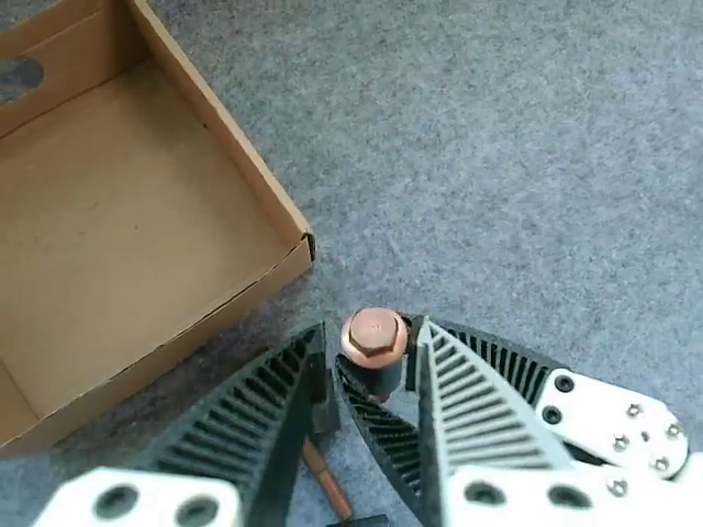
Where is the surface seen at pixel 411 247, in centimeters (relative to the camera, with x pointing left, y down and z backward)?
(-3.7, -0.9, -30.6)

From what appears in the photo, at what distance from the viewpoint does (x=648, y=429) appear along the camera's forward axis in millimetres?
135

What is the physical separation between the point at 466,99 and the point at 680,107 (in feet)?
0.504

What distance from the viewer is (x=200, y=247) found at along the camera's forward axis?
0.295m

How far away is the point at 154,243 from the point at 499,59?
258 millimetres

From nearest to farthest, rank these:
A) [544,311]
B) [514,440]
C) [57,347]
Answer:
[514,440] → [57,347] → [544,311]

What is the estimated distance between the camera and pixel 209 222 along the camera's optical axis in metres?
0.298

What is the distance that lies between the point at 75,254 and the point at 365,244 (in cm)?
17.1

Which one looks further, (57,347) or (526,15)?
(526,15)

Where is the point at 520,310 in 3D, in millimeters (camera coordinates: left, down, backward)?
(-104, 29, -304)

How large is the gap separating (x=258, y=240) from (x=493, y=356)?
176mm

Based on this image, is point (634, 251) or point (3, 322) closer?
point (3, 322)

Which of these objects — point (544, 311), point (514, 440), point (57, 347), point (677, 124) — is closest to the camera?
point (514, 440)

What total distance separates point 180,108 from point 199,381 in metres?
0.170

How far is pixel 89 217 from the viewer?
0.296 m

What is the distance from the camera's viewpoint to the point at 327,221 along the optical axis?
0.305m

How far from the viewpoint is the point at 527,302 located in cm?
30.5

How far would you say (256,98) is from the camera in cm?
32.2

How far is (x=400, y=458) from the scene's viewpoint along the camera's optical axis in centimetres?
14.7

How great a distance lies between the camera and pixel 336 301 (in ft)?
0.967

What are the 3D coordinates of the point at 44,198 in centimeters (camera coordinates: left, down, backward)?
(18.3, -3.8, -29.7)

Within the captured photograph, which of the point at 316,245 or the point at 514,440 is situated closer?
the point at 514,440

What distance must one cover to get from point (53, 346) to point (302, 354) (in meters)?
0.227
